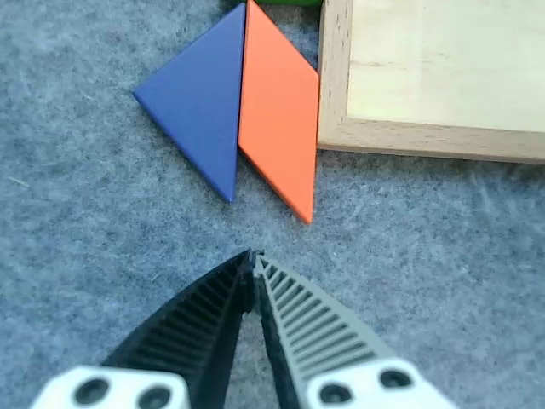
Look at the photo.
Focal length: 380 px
Prompt: please estimate depth for pixel <492, 76>
Answer in cm.
Response: 13.4

Prompt: Can you tell how far pixel <215, 67> is from the camera? Answer in cm.
Response: 12.0

Prompt: Tell me if pixel <445, 98> is beyond 23 centimeters from the camera. (yes/no)
Response: no

Prompt: Could you estimate how far pixel <480, 23> is from the camera? Answer in cm.
Response: 13.5

Prompt: distance from camera to pixel <166, 130>? Answer in cm.
Response: 11.9

Prompt: Any idea how far pixel <492, 76> is from pixel <193, 109>? Answer in cm.
Response: 10.3

Prompt: Depth to pixel <422, 39>, please. Answer in cm.
Response: 13.4

